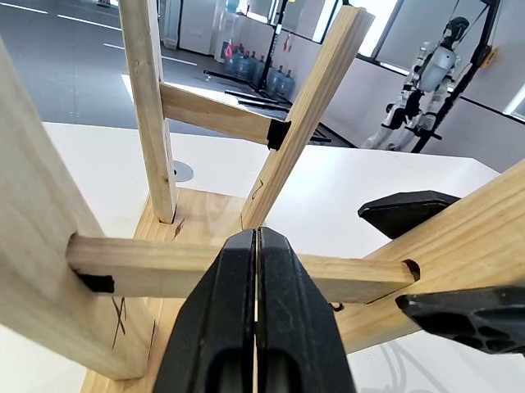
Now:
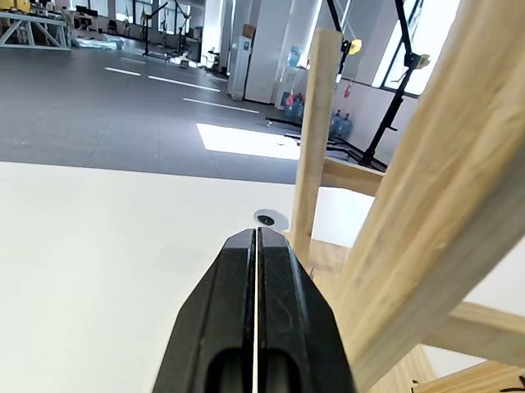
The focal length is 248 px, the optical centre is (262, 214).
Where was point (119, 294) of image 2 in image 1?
out of view
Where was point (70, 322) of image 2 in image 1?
out of view
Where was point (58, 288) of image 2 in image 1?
out of view
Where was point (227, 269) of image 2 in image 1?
on the gripper
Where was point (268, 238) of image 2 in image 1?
on the gripper
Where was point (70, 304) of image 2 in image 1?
out of view
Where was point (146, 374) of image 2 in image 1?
out of view
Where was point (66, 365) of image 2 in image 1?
out of view
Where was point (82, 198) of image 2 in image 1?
out of view
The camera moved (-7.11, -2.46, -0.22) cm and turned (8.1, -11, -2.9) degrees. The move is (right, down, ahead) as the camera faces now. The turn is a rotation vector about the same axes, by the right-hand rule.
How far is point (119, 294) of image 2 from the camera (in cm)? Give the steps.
In image 1: out of view, so can't triangulate
Depth by eye ≈ 23.7 cm
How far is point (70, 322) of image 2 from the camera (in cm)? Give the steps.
In image 1: out of view, so can't triangulate
Depth by eye ≈ 20.5 cm
